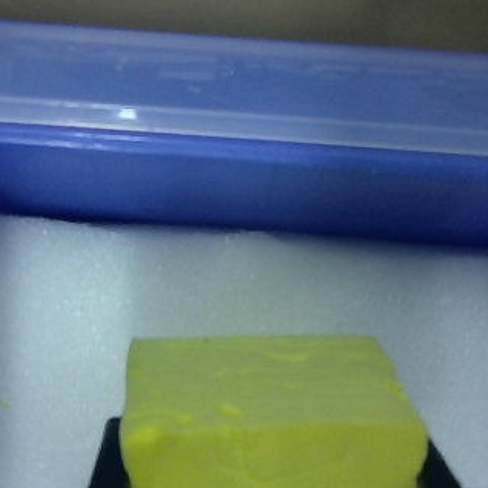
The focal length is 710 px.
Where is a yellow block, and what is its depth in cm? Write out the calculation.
Pixel: (315, 451)
Edge pixels: (123, 451), (425, 451)
Size in the image = 425 - 123 = 302 px
Physical size ≈ 5.6 cm
Depth = focal length * physical size / size in the image = 710 * 5.6 / 302 = 13.2 cm
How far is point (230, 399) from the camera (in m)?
0.139
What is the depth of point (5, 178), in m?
0.193
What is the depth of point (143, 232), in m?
0.207
